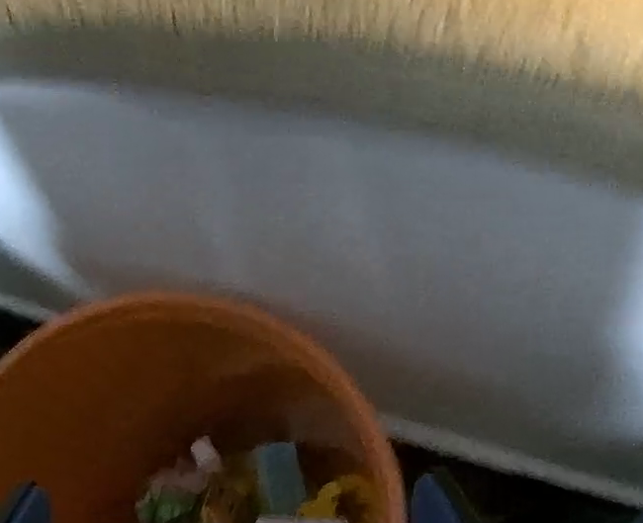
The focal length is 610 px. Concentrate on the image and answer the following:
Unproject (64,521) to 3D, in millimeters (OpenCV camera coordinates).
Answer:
(-175, 179, 366)

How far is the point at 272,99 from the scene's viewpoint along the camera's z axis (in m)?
0.147

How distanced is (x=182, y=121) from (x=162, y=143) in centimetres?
2.1

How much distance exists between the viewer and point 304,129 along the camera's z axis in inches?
7.41

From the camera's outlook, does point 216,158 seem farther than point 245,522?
No

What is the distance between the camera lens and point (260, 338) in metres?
0.308

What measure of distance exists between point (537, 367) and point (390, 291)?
84 mm

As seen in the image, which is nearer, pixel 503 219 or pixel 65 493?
pixel 503 219

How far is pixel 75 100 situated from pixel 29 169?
8.4cm

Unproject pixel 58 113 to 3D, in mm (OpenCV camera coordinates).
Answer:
(-103, -62, 224)

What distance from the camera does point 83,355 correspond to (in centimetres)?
31.4

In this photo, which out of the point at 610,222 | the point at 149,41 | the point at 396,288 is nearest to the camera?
the point at 149,41

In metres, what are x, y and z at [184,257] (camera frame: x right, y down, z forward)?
(-0.070, -0.002, 0.309)

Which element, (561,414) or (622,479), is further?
(622,479)

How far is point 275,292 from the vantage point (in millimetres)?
307

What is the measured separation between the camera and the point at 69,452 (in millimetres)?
351

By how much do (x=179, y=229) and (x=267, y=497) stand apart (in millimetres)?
236

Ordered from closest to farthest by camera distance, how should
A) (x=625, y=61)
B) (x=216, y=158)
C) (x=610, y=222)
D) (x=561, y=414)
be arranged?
(x=625, y=61) → (x=610, y=222) → (x=216, y=158) → (x=561, y=414)

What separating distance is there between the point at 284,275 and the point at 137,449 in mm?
211

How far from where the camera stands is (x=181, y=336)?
32.9 centimetres

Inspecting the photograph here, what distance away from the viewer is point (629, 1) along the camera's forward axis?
0.088m

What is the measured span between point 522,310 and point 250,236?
121 millimetres

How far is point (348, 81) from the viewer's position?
12.9cm
